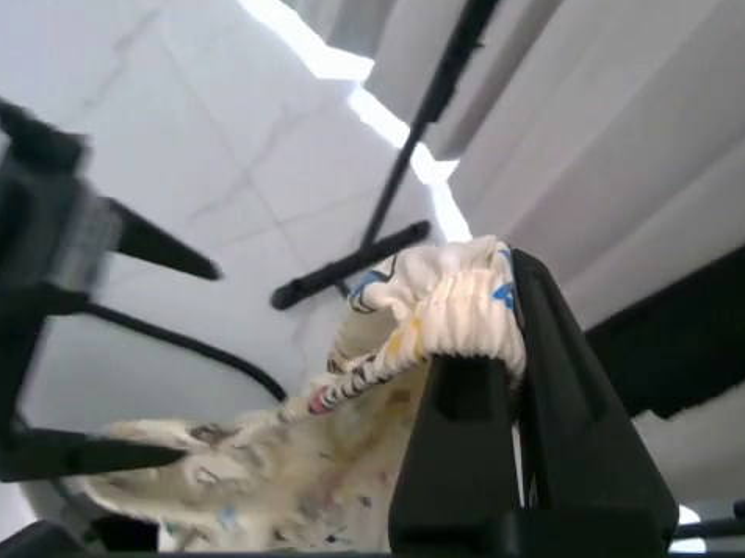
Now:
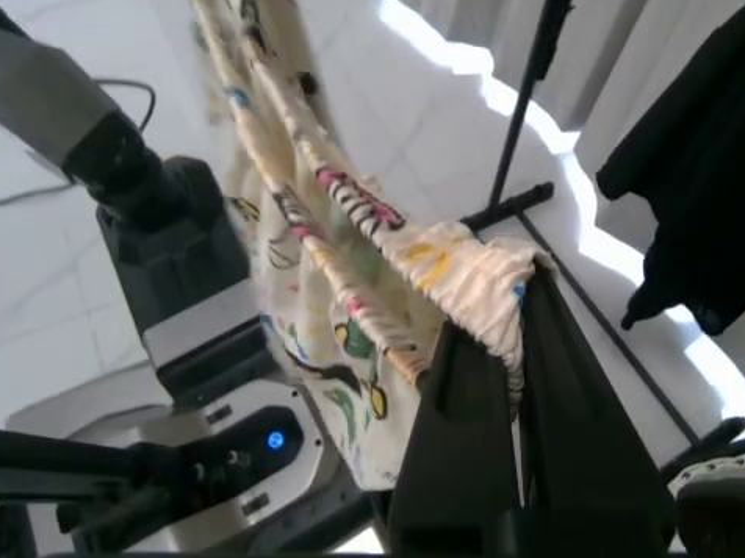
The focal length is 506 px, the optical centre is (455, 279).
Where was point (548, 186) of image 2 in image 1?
[423, 226]
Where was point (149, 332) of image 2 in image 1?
out of view
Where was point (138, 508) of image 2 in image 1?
out of view
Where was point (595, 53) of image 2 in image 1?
[482, 83]
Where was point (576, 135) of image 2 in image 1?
[452, 165]
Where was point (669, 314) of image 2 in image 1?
hidden
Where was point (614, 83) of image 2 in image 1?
[502, 119]
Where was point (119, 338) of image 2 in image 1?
out of view
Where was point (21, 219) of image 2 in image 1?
out of view
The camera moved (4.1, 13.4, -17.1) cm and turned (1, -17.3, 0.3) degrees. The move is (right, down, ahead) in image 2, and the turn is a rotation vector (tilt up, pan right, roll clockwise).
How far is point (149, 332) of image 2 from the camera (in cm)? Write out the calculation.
Same point in image 1: out of view, so can't triangulate
Depth by eye ≈ 53.6 cm
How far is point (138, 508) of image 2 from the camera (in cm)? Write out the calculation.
Same point in image 1: out of view, so can't triangulate
Depth by eye ≈ 41.8 cm
